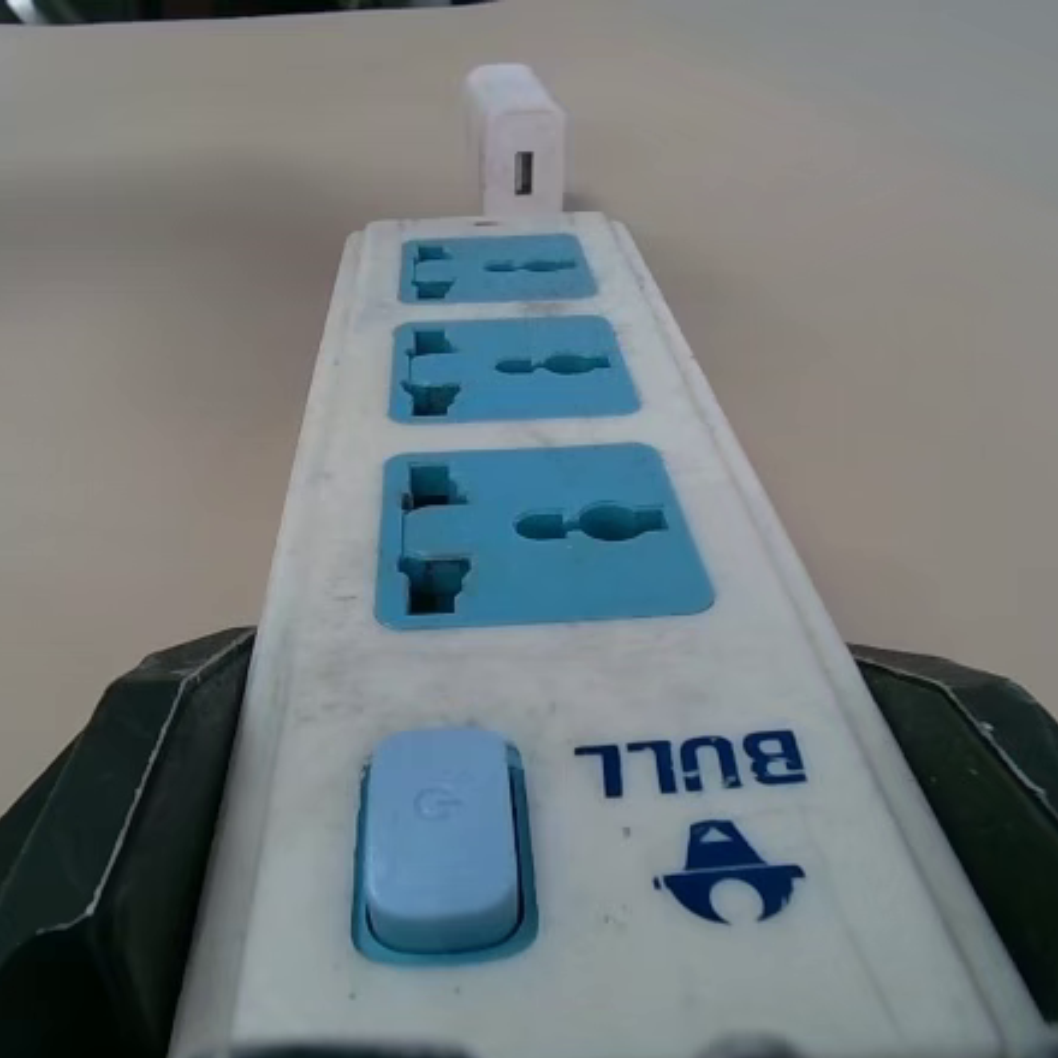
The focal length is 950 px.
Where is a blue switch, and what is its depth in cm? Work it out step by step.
Location: (438, 806)
Edges: (441, 729), (441, 953)
Apparent span = 953 - 729 = 224 px
True span ~ 1.7 cm
Distance = focal length * true span / apparent span = 950 * 1.7 / 224 = 7.2 cm
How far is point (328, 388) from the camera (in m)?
0.131
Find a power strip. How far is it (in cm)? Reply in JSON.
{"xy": [556, 703], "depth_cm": 8.1}
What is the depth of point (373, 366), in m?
0.135
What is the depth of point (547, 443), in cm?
11.8
